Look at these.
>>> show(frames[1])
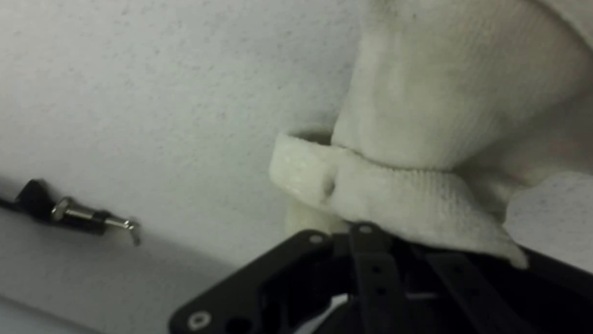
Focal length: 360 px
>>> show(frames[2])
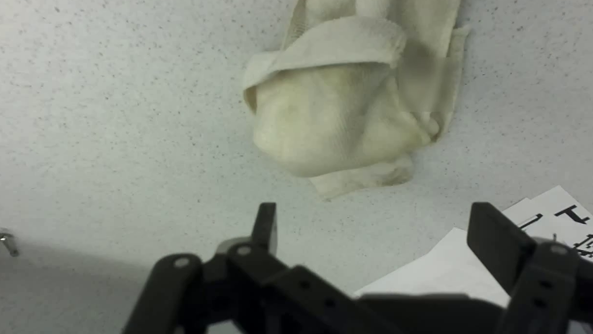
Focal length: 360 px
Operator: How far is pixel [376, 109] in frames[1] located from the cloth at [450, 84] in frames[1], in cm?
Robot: 3.0 centimeters
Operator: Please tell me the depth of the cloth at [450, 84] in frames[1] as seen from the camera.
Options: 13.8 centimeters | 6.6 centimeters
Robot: 13.8 centimeters
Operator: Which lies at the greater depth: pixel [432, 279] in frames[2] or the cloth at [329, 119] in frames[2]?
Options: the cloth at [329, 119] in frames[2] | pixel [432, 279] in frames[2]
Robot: pixel [432, 279] in frames[2]
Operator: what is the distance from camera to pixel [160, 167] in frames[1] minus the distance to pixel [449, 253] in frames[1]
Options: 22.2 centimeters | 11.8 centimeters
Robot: 22.2 centimeters
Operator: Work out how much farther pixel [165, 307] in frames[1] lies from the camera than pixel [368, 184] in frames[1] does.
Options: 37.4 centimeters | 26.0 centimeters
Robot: 26.0 centimeters
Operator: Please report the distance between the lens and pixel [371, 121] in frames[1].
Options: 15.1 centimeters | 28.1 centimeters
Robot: 15.1 centimeters
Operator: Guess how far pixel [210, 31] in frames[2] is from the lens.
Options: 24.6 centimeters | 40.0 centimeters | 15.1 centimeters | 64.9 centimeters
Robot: 24.6 centimeters
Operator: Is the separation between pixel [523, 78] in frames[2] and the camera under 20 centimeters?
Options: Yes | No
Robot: No
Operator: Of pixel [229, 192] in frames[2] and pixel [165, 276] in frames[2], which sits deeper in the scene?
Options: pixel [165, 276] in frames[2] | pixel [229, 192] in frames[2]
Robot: pixel [229, 192] in frames[2]
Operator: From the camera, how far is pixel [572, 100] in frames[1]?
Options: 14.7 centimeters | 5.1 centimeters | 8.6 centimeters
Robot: 14.7 centimeters
